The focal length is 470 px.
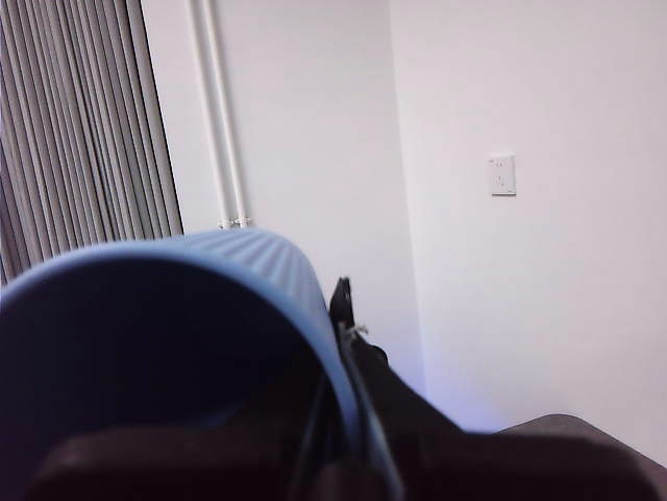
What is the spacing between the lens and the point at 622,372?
860 mm

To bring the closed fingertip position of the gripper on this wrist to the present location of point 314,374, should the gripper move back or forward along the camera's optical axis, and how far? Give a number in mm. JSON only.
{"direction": "back", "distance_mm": 33}

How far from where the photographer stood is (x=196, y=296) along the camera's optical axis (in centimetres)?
16.9

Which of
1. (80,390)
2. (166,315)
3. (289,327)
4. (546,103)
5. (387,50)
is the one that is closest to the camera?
(80,390)

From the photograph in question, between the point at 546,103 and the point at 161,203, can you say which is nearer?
the point at 546,103

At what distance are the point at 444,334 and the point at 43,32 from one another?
5.193ft

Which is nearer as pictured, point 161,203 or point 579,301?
point 579,301

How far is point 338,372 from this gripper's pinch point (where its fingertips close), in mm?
41

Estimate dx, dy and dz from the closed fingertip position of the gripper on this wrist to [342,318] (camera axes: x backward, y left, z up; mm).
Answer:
(-18, 0, 3)

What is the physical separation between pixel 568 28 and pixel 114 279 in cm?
90.9

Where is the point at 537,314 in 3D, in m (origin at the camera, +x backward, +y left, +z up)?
(-1.021, -0.423, -0.142)

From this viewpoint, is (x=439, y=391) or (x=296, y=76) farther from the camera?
(x=439, y=391)

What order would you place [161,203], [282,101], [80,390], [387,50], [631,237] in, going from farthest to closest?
1. [161,203]
2. [282,101]
3. [387,50]
4. [631,237]
5. [80,390]

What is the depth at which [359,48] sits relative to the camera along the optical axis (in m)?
1.25

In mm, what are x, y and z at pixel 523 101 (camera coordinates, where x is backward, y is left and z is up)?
(-934, -360, 291)

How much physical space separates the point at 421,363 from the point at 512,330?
1.419ft

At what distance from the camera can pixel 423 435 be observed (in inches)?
2.38

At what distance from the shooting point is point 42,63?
1560 mm

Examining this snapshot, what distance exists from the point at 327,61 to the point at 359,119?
174 mm

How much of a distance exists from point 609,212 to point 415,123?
0.58m

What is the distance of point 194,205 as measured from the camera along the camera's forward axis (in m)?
1.50

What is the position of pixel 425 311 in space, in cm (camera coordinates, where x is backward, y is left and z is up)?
(-140.0, -25.1, -18.6)

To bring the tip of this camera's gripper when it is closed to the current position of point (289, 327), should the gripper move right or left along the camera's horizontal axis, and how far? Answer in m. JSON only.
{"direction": "left", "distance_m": 0.020}

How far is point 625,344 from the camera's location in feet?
2.77

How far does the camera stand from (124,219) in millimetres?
1658

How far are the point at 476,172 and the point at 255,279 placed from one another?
41.84 inches

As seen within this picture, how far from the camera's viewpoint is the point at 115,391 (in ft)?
0.48
